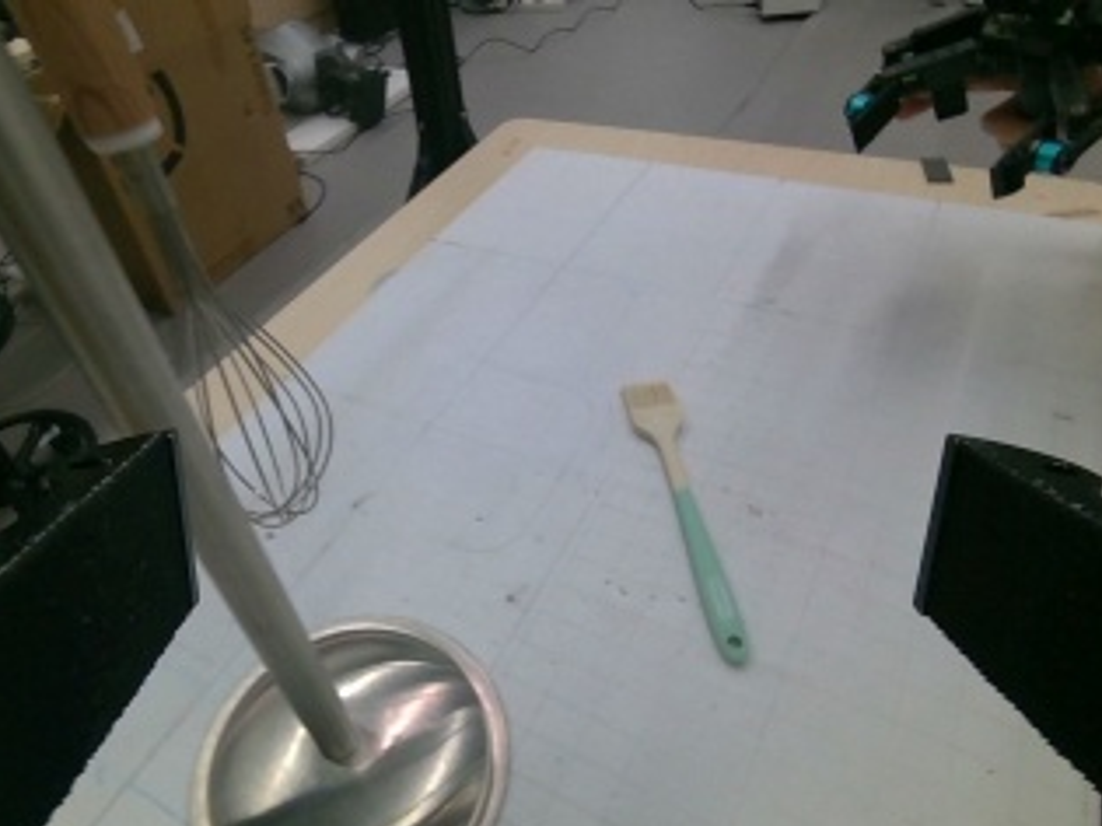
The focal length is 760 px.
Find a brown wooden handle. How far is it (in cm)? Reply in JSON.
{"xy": [99, 99], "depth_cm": 19.2}
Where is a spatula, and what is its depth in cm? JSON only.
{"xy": [655, 411], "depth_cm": 48.3}
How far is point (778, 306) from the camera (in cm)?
55.1
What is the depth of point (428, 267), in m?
0.648
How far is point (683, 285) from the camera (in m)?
0.584
